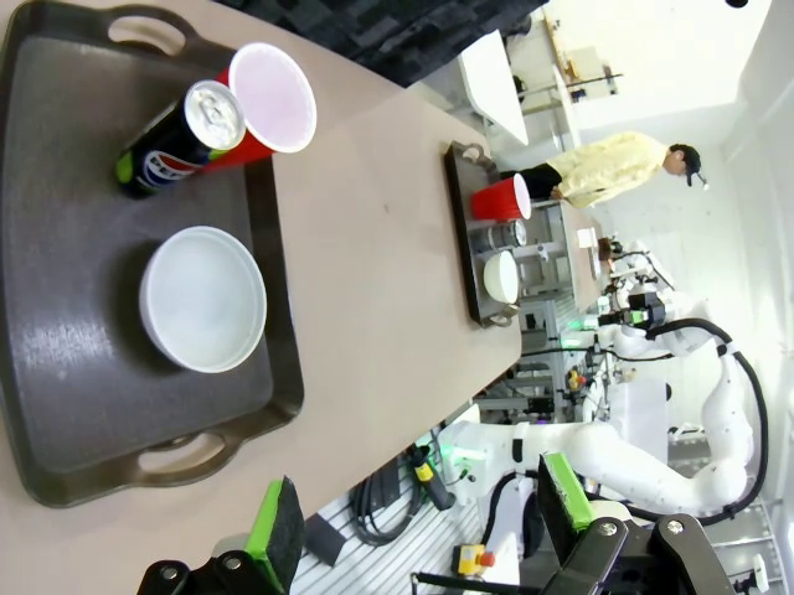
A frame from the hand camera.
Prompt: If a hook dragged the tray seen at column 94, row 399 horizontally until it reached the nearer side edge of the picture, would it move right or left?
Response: left

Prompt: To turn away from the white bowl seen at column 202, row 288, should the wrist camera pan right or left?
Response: right

